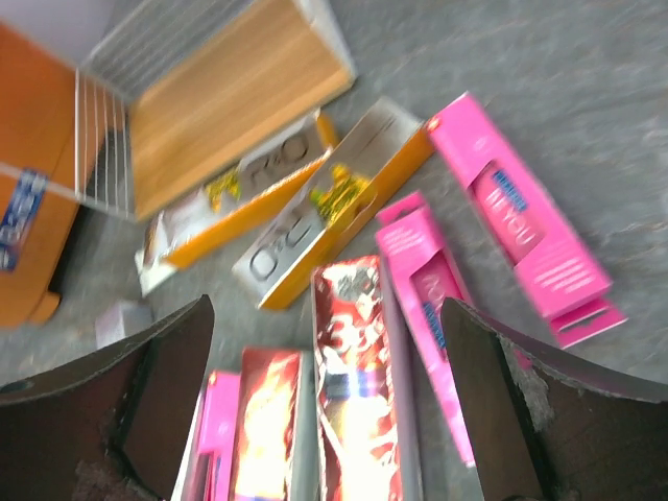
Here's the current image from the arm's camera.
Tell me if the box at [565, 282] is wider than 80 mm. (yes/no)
no
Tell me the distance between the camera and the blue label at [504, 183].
264 mm
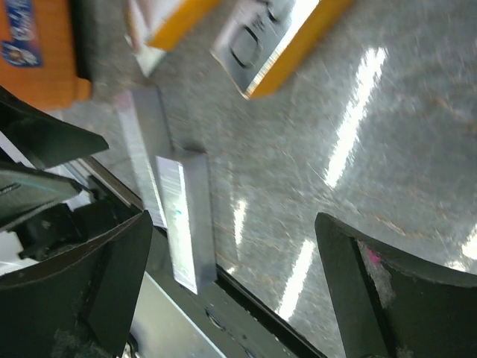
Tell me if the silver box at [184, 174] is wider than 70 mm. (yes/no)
no
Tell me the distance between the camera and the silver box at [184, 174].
303 mm
